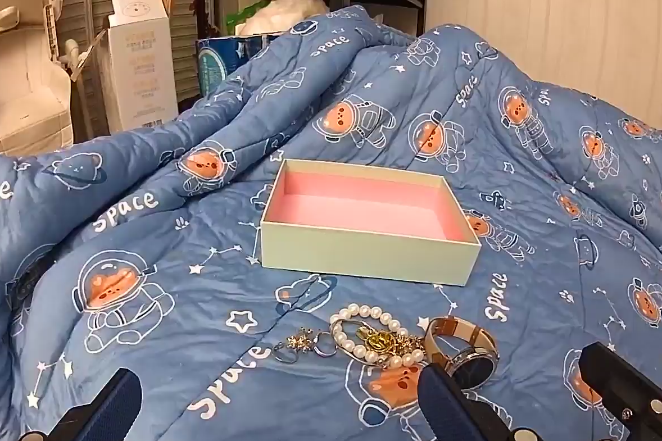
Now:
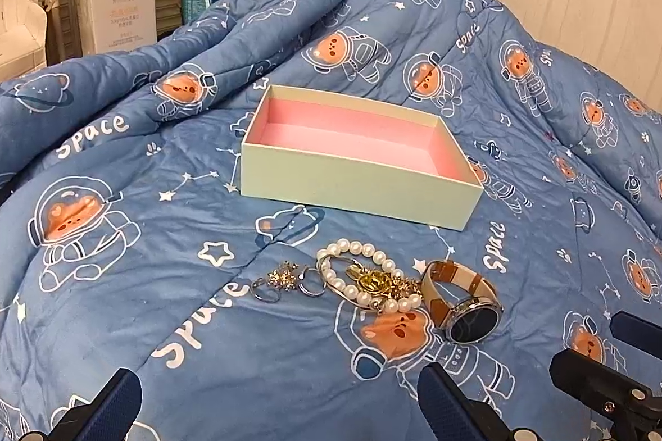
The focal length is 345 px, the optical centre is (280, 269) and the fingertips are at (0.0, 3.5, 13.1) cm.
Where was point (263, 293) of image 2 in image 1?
[283, 355]
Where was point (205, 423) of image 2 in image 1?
out of view
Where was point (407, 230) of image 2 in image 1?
[412, 291]
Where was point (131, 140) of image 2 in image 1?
[161, 216]
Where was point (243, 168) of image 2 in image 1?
[263, 242]
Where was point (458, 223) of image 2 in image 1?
[460, 280]
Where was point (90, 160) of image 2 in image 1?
[125, 235]
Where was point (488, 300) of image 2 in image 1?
[484, 350]
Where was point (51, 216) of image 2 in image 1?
[93, 285]
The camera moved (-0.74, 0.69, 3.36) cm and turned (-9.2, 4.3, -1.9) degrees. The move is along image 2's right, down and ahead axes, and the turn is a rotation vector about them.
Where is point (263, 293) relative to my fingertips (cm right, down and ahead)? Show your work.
Match in image 1: (283, 355)
Lens distortion: small
Corrected for the turn = (283, 355) rotated by (9.2, -4.3, 1.9) degrees = (255, 298)
Disparity in x = 255 - 263 = -8 px, too small to triangulate
Estimated depth ~ 20.9 cm
Right of the camera = (x - centre x) * depth / focal length = (263 - 280) * 20.9 / 345 = -1.0 cm
Down from the camera = (y - centre y) * depth / focal length = (293 - 269) * 20.9 / 345 = 1.5 cm
Offset = (right, down, depth) - fingertips = (-1.0, 1.5, 20.9) - (0.0, 3.5, 13.1) = (-1.0, -2.0, 7.8) cm
Between the fingers? no
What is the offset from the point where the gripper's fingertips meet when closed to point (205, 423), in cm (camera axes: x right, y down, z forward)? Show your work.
Match in image 1: out of view, so can't triangulate
Estimated depth ~ 14.7 cm
Right of the camera ~ -3.5 cm
Down from the camera ~ 7.2 cm
Offset = (right, down, depth) - fingertips = (-3.5, 7.2, 14.7) - (0.0, 3.5, 13.1) = (-3.5, 3.7, 1.6) cm
Between the fingers? no
